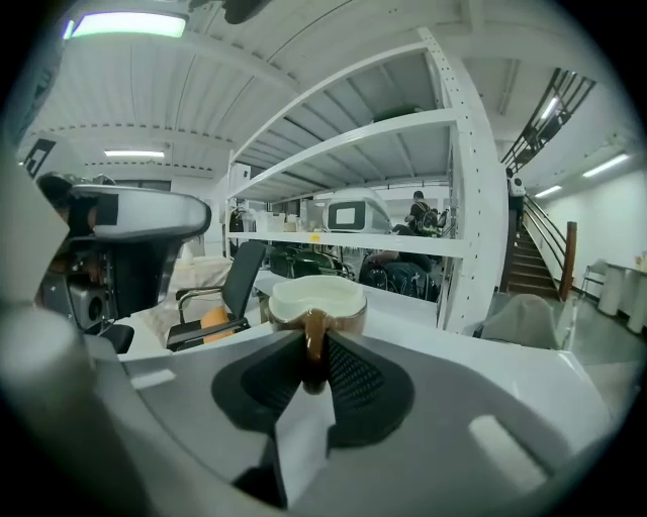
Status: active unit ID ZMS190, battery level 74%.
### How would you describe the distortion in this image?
The image shows strong fisheye distortion with dark, rounded corners.

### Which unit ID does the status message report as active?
The active unit ID is ZMS190.

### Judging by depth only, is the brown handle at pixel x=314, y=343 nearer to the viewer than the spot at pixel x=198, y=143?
Yes.

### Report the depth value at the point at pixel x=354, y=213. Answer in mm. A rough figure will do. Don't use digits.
Seven hundred twelve millimetres.

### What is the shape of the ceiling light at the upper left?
Long and rectangular

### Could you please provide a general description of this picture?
The picture is a wide-angle view from a gripper facing a cup with a brown handle on a white surface, with white metal shelving, office chairs, people and a staircase in the room behind it.

